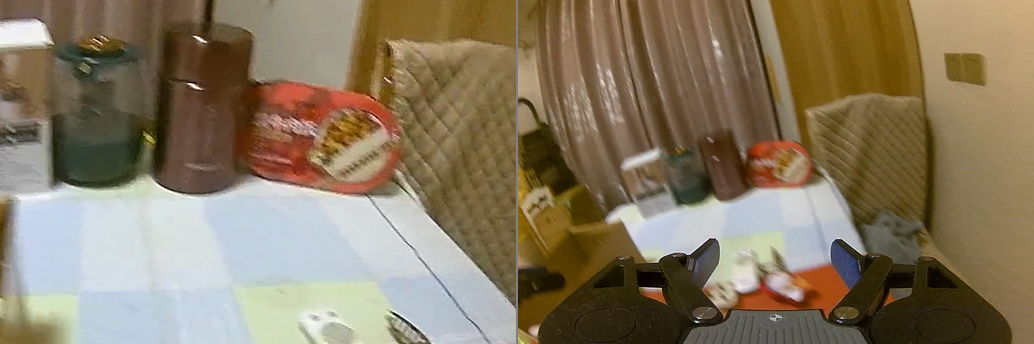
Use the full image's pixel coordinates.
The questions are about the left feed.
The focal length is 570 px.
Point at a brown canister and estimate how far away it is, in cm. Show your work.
Position in the image: (203, 106)
Edges: (197, 194), (208, 23)
Size in the image = √((208 - 197)² + (194 - 23)²) = 171 px
Real size ≈ 20.5 cm
Distance = focal length · real size / size in the image = 570 · 20.5 / 171 = 68.3 cm
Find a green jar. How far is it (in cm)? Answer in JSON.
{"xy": [96, 114], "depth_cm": 62.5}
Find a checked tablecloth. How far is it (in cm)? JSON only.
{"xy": [218, 266], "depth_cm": 57.1}
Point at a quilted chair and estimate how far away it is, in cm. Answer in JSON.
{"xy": [484, 136], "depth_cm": 87.8}
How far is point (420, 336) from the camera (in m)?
0.48
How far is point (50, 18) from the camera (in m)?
1.35
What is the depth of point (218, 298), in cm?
52.8
